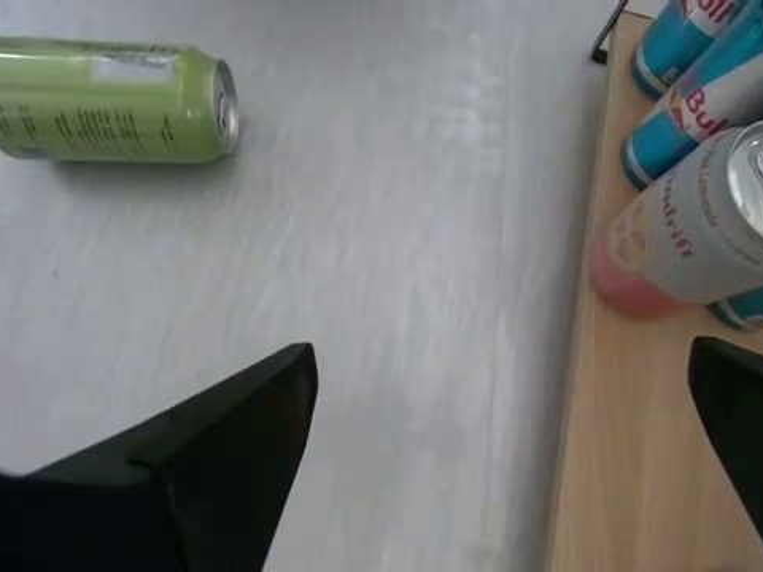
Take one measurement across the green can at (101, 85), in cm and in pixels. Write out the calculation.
Actual size ~ 6.2 cm
Edge pixels: (98, 160), (104, 44)
Apparent size = sqrt((104 - 98)**2 + (160 - 44)**2) = 116 px
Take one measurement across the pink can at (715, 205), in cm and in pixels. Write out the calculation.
Actual size ~ 6.2 cm
Edge pixels: (698, 149), (743, 292)
Apparent size = sqrt((743 - 698)**2 + (292 - 149)**2) = 150 px
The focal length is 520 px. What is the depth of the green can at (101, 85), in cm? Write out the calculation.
Depth = focal length * actual size / apparent size = 520 * 6.2 / 116 = 27.8 cm
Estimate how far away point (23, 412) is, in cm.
29.0
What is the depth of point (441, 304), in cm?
34.0
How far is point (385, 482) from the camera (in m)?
0.309
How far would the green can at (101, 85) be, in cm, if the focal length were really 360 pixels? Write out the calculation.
Depth = focal length * actual size / apparent size = 360 * 6.2 / 116 = 19.2 cm
